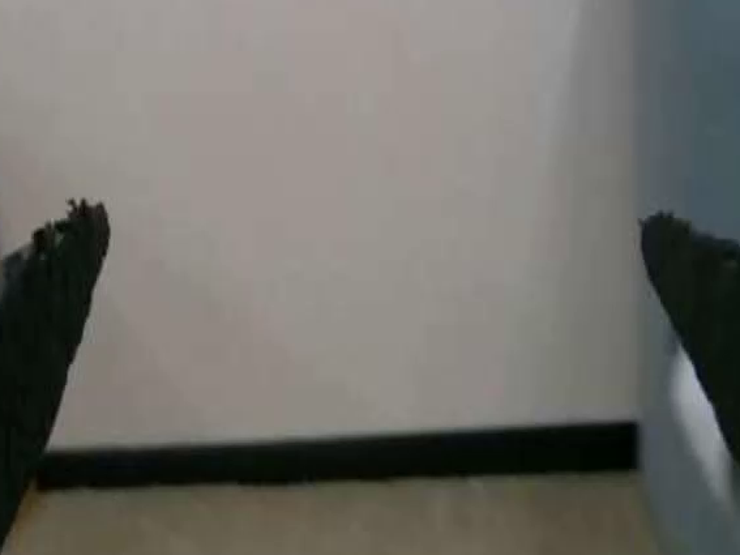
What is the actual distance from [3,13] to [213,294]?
1.269 feet

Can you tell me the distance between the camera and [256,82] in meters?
0.764

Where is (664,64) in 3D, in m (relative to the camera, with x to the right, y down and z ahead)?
(0.259, -0.142, 0.580)

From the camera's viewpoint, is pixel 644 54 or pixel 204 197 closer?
pixel 644 54

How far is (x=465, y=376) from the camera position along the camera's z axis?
0.826 metres

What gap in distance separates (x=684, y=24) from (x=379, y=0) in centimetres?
32.0

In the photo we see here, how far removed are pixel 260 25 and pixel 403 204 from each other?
0.238 m

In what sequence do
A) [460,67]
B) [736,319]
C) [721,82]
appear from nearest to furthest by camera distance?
[736,319] < [721,82] < [460,67]

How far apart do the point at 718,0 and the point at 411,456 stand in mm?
521

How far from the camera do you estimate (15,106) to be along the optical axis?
2.624ft

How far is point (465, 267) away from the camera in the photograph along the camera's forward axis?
793mm

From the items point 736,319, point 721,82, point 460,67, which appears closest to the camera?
point 736,319

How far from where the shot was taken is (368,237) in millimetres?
796

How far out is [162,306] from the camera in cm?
84.2

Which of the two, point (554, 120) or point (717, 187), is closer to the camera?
point (717, 187)

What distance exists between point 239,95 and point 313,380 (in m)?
0.294

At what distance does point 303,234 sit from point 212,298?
143 millimetres

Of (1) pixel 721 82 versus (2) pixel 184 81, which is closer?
(1) pixel 721 82

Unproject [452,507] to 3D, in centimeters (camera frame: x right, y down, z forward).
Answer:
(9.9, 21.3, 81.3)

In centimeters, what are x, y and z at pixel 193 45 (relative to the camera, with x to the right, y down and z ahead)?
(-21.9, -21.5, 76.1)

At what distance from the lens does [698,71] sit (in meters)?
0.555

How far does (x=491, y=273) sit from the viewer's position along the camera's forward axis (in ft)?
2.596

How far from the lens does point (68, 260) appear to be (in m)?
0.102
